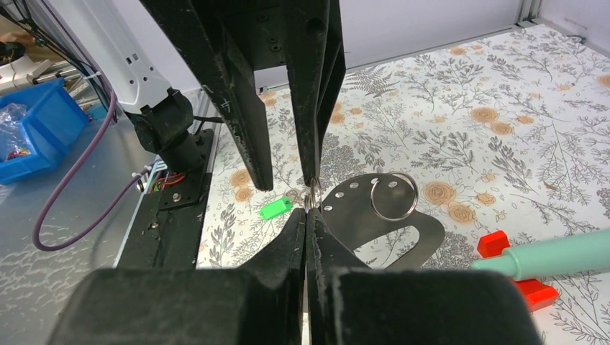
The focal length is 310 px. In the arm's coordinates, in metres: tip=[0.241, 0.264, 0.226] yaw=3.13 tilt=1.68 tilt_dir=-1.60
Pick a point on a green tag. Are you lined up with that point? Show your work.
Green tag: pixel (280, 206)
Where the gripper would land if lowered vertically: below the picture
Error right in the picture ≈ -0.088 m
Error up in the picture ≈ 0.198 m
Picture right, in the arm's axes = (cos(yaw), sin(yaw)) = (cos(3.13), sin(3.13)) = (-1.000, 0.012)
Picture up, in the arm's axes = (-sin(yaw), cos(yaw)) = (-0.012, -1.000)
Move = error right × picture right + error up × picture up = -0.088 × (-1.000, 0.012) + 0.198 × (-0.012, -1.000) = (0.086, -0.199) m
New position = tip + move = (0.241, 0.264) + (0.086, -0.199) = (0.327, 0.065) m
Distance to move = √(0.086² + (-0.199)²) = 0.217 m
Lined up (within 0.02 m)? 0.217 ≥ 0.02, so no
